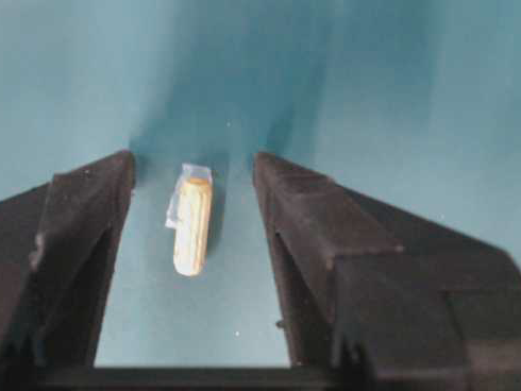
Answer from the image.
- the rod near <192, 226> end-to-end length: 3.0 cm.
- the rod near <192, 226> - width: 1.3 cm.
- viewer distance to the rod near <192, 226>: 18.1 cm.
